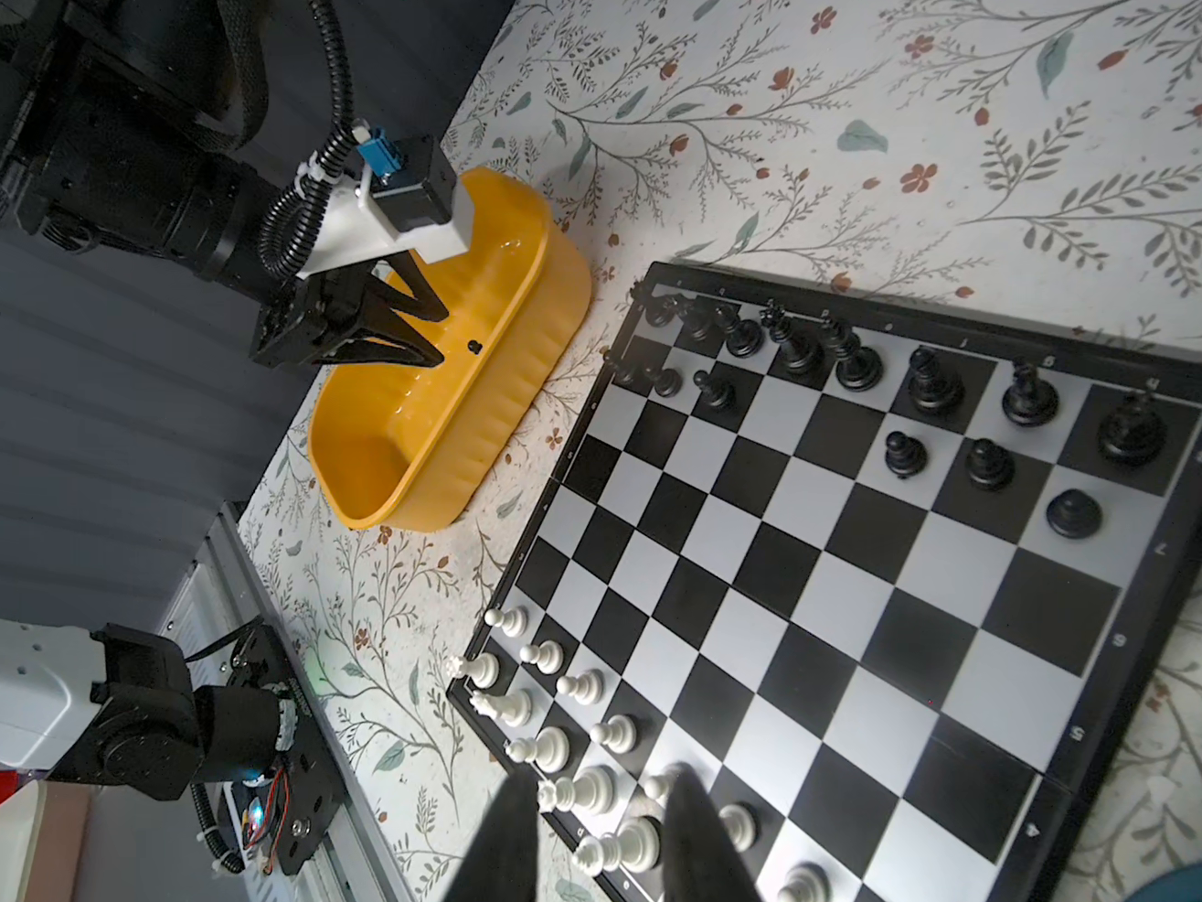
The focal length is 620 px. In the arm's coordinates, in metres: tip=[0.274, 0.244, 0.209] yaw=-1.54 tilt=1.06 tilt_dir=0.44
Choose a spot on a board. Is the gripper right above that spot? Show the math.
Board: at (849, 635)
Going straight down, the gripper lands at: (880, 788)
Gap right in the picture ≈ -0.001 m
Gap up in the picture ≈ 0.053 m
Picture right, in the arm's axes = (cos(yaw), sin(yaw)) = (cos(-1.54), sin(-1.54)) = (0.031, -1.000)
Picture up, in the arm's axes = (-sin(yaw), cos(yaw)) = (1.000, 0.031)
Move = gap right * picture right + gap up * picture up = -0.001 * (0.031, -1.000) + 0.053 * (1.000, 0.031) = (0.053, 0.003) m
Goal = tip + move = (0.274, 0.244) + (0.053, 0.003) = (0.327, 0.247) m
Length of the move = sqrt(0.053^2 + 0.003^2) = 0.053 m
Lined up (within 0.02 m)? 0.053 >= 0.02, so no
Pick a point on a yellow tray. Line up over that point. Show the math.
Yellow tray: at (423, 475)
Going straight down, the gripper lands at: (880, 788)
Gap right in the picture ≈ -0.238 m
Gap up in the picture ≈ 0.169 m
Picture right, in the arm's axes = (cos(yaw), sin(yaw)) = (cos(-1.54), sin(-1.54)) = (0.031, -1.000)
Picture up, in the arm's axes = (-sin(yaw), cos(yaw)) = (1.000, 0.031)
Move = gap right * picture right + gap up * picture up = -0.238 * (0.031, -1.000) + 0.169 * (1.000, 0.031) = (0.162, 0.243) m
Goal = tip + move = (0.274, 0.244) + (0.162, 0.243) = (0.436, 0.487) m
Length of the move = sqrt(0.162^2 + 0.243^2) = 0.292 m
Lined up before the move (within 0.02 m)? 0.292 >= 0.02, so no
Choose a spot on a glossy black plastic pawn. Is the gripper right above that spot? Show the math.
Glossy black plastic pawn: at (990, 463)
Going straight down, the gripper lands at: (880, 788)
Gap right in the picture ≈ 0.063 m
Gap up in the picture ≈ 0.101 m
Picture right, in the arm's axes = (cos(yaw), sin(yaw)) = (cos(-1.54), sin(-1.54)) = (0.031, -1.000)
Picture up, in the arm's axes = (-sin(yaw), cos(yaw)) = (1.000, 0.031)
Move = gap right * picture right + gap up * picture up = 0.063 * (0.031, -1.000) + 0.101 * (1.000, 0.031) = (0.103, -0.060) m
Goal = tip + move = (0.274, 0.244) + (0.103, -0.060) = (0.377, 0.184) m
Length of the move = sqrt(0.103^2 + (-0.060)^2) = 0.119 m
Lined up (within 0.02 m)? 0.119 >= 0.02, so no
